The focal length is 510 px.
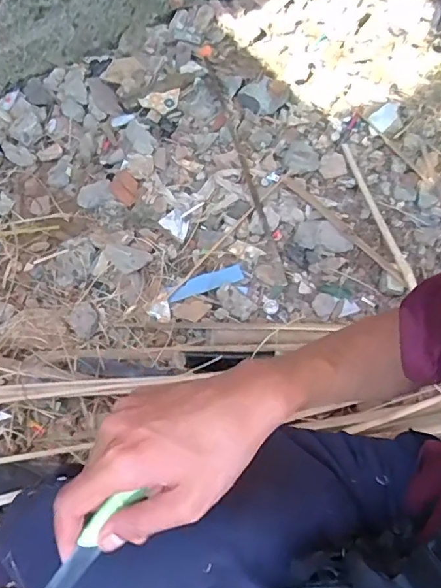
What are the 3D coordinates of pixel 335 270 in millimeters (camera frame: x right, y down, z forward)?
(275, -57, 1233)

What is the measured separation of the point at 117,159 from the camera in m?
1.389

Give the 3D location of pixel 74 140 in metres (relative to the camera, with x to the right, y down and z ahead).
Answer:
(-0.416, -0.439, 1.431)

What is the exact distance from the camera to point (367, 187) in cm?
141.7

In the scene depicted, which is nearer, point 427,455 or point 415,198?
point 427,455

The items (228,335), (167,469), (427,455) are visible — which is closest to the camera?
(167,469)

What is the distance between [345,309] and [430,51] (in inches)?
46.63

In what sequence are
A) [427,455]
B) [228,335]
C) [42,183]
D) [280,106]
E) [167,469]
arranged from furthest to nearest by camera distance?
1. [280,106]
2. [42,183]
3. [228,335]
4. [427,455]
5. [167,469]

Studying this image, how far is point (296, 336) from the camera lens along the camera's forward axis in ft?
3.535

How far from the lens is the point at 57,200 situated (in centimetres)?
130.8

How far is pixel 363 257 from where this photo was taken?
124.9 centimetres

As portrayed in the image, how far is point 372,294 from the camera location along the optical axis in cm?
120.6

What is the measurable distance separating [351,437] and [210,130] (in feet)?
3.454

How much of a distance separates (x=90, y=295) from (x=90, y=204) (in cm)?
26.6

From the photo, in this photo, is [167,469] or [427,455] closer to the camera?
[167,469]

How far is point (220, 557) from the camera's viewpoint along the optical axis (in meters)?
0.428

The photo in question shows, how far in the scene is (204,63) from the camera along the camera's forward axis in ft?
5.486

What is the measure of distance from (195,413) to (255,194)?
1.072 meters

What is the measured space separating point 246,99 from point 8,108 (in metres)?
0.692

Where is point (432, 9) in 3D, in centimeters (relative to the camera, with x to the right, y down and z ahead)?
(77.7, -104.8, 187.6)

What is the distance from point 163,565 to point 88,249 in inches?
35.14

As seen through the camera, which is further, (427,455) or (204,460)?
(427,455)

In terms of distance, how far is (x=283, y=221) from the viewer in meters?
1.303
